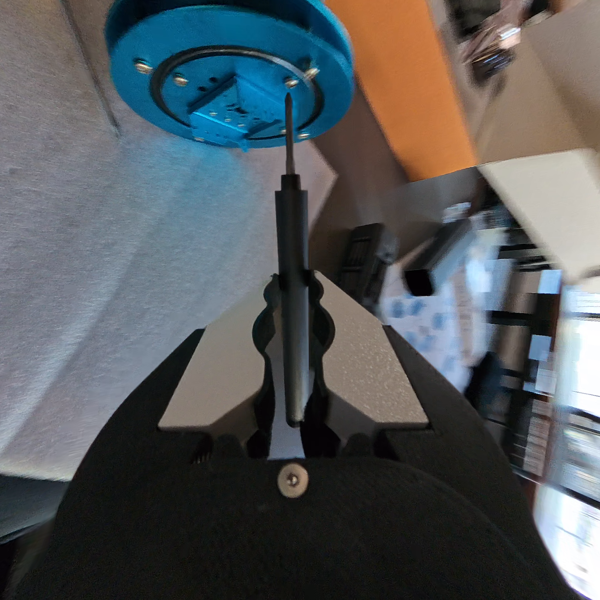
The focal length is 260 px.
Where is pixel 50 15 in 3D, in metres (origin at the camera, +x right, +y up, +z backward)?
(-0.132, 0.150, -0.135)

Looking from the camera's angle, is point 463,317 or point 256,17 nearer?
point 256,17

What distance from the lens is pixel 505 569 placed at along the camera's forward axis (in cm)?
4.1

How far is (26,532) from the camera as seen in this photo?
0.192m

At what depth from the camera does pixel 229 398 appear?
7.0 centimetres

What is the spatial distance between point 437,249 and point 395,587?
0.407 metres

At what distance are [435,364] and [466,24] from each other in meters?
0.433

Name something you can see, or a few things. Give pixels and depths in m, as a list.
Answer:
- black screwdriver [291, 244]: 0.135 m

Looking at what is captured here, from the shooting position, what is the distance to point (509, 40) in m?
0.338

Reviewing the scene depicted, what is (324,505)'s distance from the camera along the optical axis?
0.154 feet

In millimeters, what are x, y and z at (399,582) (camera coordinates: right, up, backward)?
(15, -42, -39)

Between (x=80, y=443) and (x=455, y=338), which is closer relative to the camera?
(x=80, y=443)

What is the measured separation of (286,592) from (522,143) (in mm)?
440

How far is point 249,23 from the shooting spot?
0.305 ft

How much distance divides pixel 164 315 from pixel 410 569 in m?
0.177

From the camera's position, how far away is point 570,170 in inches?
11.22

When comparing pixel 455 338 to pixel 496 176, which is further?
pixel 455 338

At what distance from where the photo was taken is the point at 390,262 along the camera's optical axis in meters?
0.284
